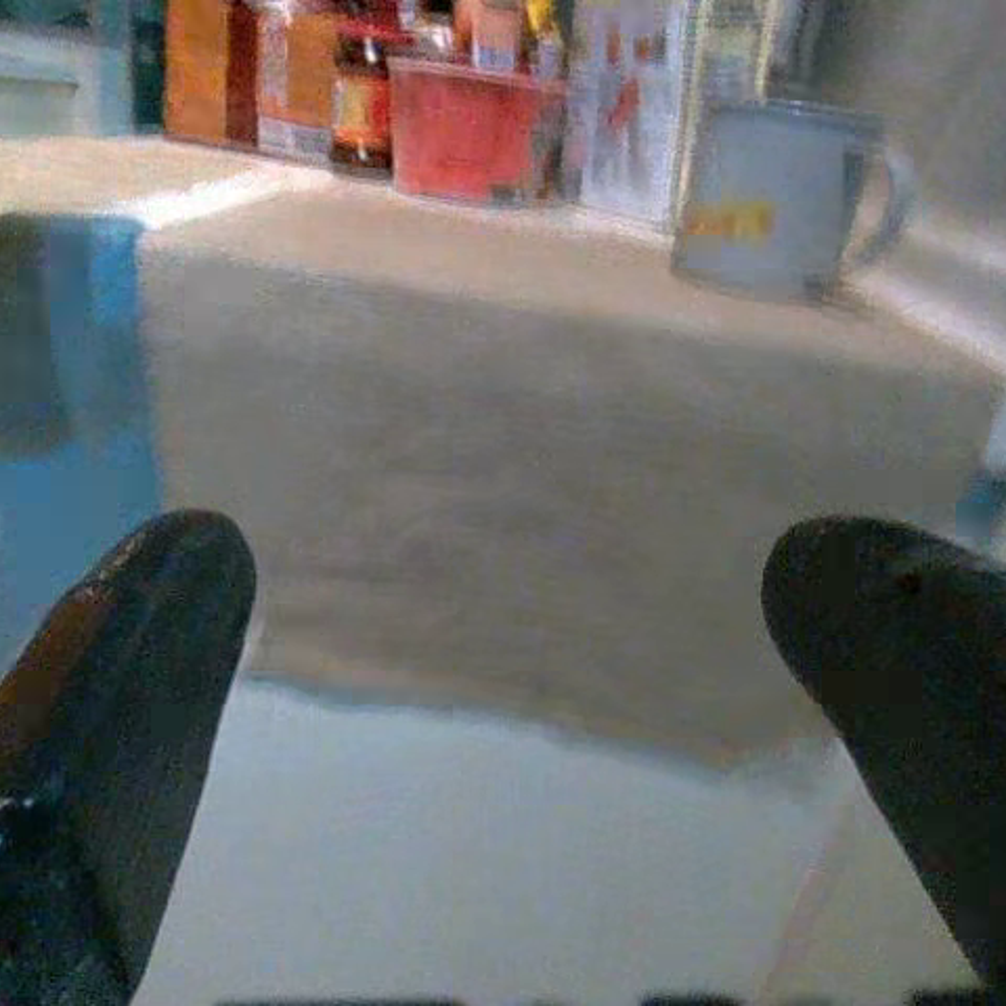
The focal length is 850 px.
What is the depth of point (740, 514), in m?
0.304
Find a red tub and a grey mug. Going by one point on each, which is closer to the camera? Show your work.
Red tub: at (464, 126), depth ≈ 51.2 cm
Grey mug: at (776, 191), depth ≈ 33.6 cm
Comparison: 33.6 < 51.2
Closer: grey mug
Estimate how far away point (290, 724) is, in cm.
39.5
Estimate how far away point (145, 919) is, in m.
0.073
